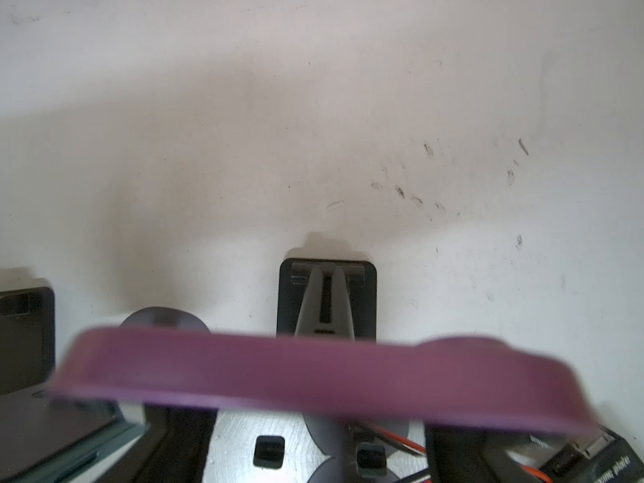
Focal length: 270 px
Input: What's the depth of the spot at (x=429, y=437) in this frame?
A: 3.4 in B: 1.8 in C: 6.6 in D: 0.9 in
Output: A: 3.4 in
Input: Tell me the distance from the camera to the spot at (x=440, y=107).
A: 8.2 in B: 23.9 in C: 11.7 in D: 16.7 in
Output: A: 8.2 in
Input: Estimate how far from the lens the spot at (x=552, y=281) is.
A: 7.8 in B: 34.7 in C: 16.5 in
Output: A: 7.8 in
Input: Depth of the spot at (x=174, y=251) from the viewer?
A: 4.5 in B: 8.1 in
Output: B: 8.1 in
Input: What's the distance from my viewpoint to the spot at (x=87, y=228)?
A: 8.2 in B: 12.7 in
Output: A: 8.2 in
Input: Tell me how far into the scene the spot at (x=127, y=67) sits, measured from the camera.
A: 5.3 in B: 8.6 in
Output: B: 8.6 in
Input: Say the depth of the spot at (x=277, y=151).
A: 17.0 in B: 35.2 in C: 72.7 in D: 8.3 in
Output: D: 8.3 in
